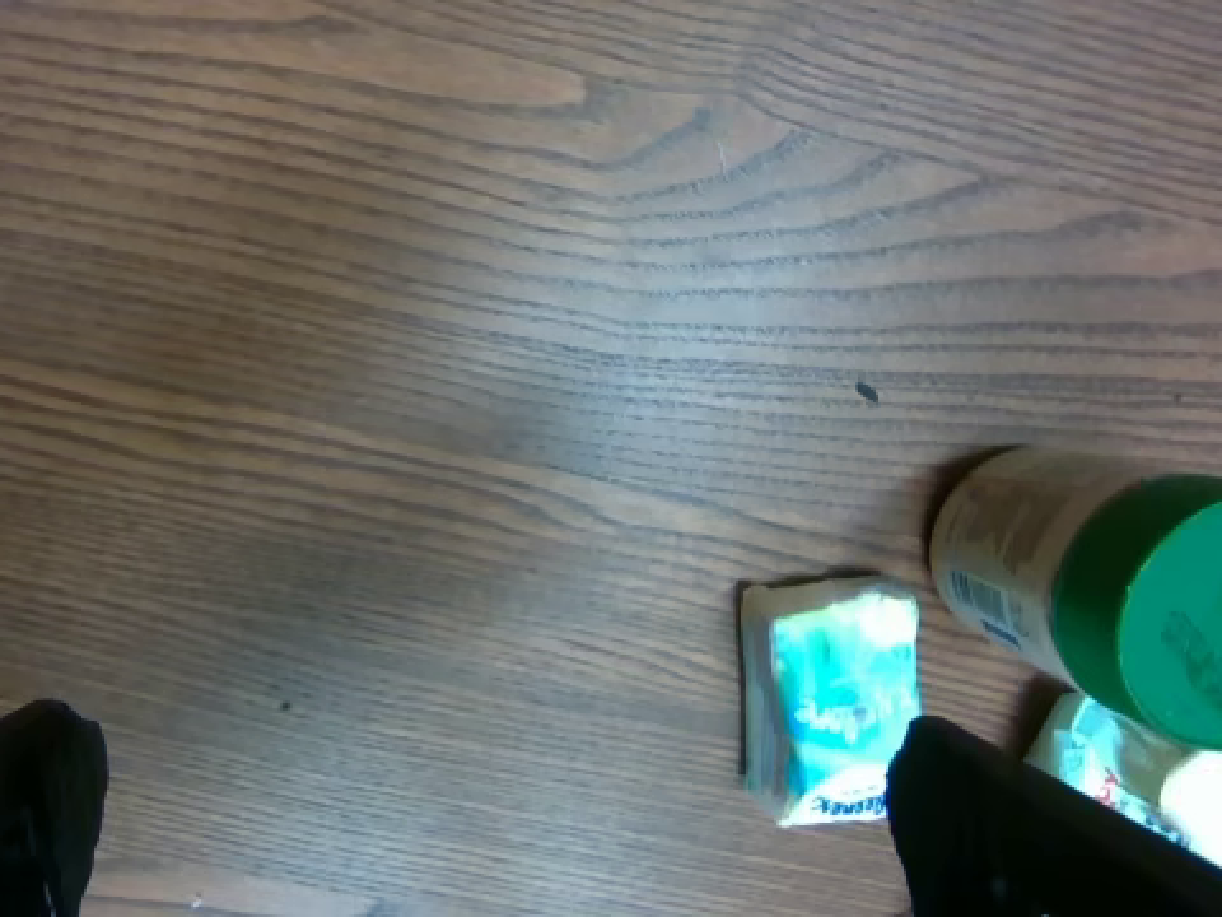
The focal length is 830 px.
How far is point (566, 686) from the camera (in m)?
0.281
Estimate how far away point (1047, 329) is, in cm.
26.9
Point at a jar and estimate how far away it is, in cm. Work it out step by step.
Location: (1118, 564)
Edges: (1104, 703), (1150, 465)
Apparent size = √((1150 − 1104)² + (703 − 465)²) = 242 px
True size ≈ 6.3 cm
Distance = focal length × true size ÷ apparent size = 830 × 6.3 ÷ 242 = 21.6 cm
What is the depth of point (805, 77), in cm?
25.6
